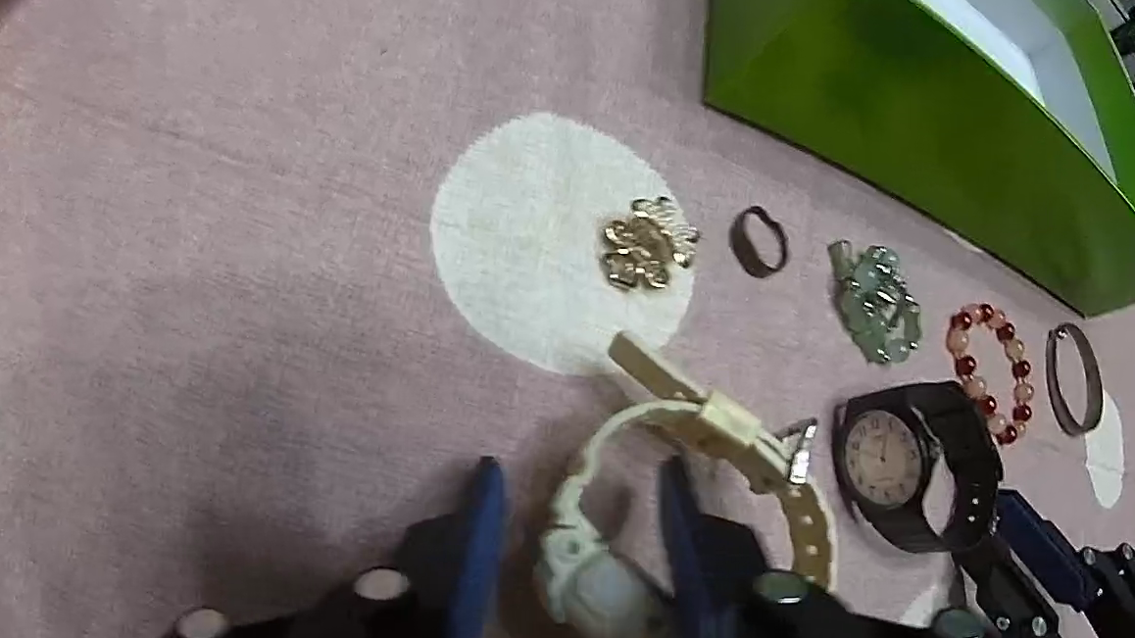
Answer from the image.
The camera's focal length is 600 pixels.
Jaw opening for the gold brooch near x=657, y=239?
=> 20 mm
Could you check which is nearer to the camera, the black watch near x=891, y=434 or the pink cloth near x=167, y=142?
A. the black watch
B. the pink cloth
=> B
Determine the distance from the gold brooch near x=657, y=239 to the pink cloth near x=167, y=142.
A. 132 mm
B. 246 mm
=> A
